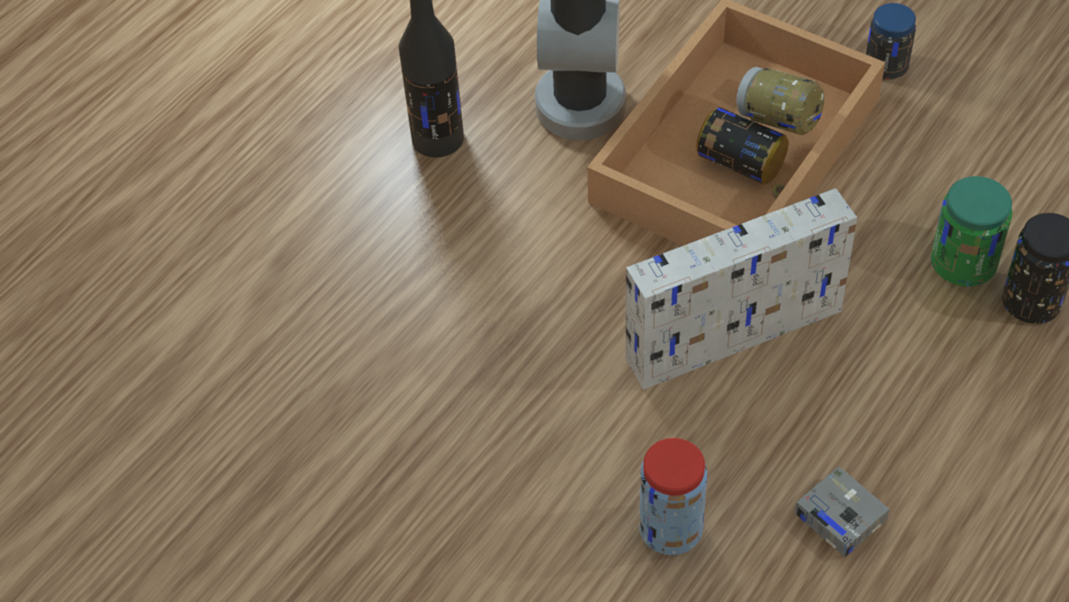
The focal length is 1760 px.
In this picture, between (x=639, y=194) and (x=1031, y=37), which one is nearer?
(x=639, y=194)

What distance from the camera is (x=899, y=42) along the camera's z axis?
2.50 meters

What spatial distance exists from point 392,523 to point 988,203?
857mm

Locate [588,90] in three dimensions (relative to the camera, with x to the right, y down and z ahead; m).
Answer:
(0.076, -0.296, 2.472)

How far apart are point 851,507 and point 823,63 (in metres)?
0.73

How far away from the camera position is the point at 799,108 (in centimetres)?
236.6

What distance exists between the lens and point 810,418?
2221 mm

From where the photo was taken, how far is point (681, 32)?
2638 millimetres

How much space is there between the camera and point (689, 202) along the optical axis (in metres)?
2.44

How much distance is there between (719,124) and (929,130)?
1.041 feet

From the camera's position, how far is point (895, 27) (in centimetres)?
248.7

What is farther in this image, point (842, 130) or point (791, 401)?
point (842, 130)

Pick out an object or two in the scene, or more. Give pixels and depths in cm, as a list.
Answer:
- jar (780, 100): 237.7 cm

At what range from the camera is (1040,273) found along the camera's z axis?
2.21 meters

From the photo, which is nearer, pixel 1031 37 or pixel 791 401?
pixel 791 401

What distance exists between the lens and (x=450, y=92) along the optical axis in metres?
2.42

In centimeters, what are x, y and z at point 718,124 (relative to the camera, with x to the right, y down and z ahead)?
(25.3, -24.2, 242.3)

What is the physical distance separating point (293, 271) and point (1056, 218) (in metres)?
1.00
